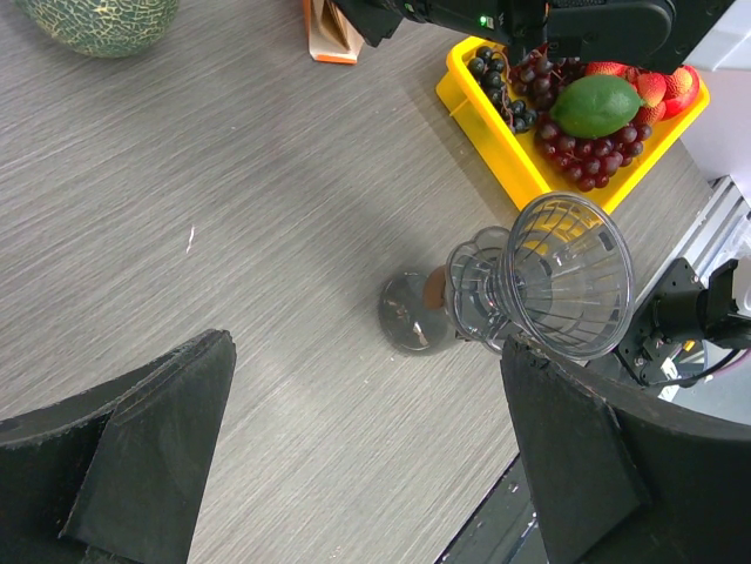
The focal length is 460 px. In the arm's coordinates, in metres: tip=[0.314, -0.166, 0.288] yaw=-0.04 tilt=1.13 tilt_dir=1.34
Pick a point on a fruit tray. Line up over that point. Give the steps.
Fruit tray: pixel (522, 170)
Where the gripper would land: (251, 370)
Gap right in the picture ≈ 0.259 m
Gap up in the picture ≈ 0.208 m
Picture right, in the arm's axes = (cos(yaw), sin(yaw)) = (cos(-0.04), sin(-0.04)) = (0.999, -0.040)
Picture up, in the arm's axes = (-sin(yaw), cos(yaw)) = (0.040, 0.999)
Move = gap right × picture right + gap up × picture up = 0.259 × (0.999, -0.040) + 0.208 × (0.040, 0.999) = (0.267, 0.197) m
New position = tip + move = (0.314, -0.166) + (0.267, 0.197) = (0.581, 0.031) m
Length of the move = √(0.267² + 0.197²) = 0.332 m
Lined up before moving (within 0.02 m)? 0.332 ≥ 0.02, so no
